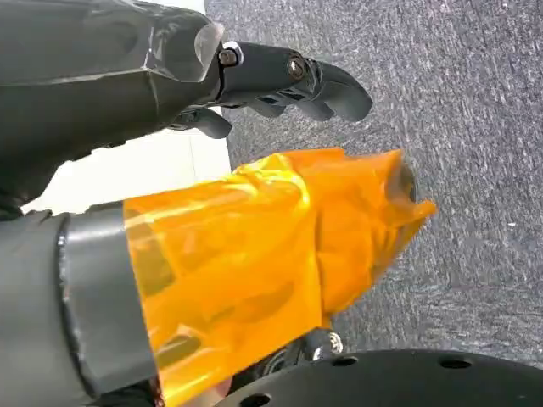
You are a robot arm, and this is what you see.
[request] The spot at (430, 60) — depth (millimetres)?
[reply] 551mm
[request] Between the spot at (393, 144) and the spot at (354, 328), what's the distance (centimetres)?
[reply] 36.2cm
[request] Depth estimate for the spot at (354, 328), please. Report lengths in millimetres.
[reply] 711mm
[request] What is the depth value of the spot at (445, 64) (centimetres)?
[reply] 53.2cm
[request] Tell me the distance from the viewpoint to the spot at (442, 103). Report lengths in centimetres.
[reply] 54.0cm
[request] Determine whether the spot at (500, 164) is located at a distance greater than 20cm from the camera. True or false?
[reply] True
